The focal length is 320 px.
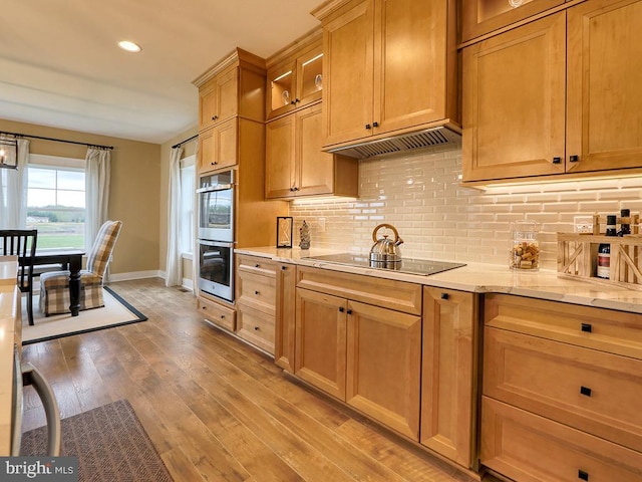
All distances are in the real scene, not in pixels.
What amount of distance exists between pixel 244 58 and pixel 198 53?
0.43 metres

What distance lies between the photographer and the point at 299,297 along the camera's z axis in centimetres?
221

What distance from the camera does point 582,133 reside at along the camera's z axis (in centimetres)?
144

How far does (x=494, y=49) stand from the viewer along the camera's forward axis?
168 centimetres

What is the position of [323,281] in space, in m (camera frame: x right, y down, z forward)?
(0.02, 0.26, 2.06)

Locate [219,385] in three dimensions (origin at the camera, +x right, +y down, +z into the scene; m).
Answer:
(-0.73, 1.03, 2.28)

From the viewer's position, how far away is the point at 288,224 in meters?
3.30

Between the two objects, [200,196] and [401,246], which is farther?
[200,196]

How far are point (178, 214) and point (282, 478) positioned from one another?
4796 mm

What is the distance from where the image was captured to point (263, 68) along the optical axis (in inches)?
121

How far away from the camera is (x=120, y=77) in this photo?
3424 millimetres

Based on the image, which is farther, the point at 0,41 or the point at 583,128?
the point at 0,41

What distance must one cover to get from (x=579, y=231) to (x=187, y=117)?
4.95 m

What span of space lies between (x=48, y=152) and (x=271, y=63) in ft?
14.7

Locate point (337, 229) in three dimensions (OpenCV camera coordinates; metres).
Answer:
(0.15, -0.11, 2.91)

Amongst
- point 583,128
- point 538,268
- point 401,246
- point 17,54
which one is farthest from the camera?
point 17,54

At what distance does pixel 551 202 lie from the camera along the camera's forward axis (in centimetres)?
179

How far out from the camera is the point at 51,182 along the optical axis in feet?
17.4

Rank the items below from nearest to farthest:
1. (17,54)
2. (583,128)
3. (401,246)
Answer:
(583,128) → (401,246) → (17,54)

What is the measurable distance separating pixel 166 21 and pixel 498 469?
3.50 meters

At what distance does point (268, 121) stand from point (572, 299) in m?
2.75

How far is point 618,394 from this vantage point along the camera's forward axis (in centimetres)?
116

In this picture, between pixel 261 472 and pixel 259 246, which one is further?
pixel 259 246
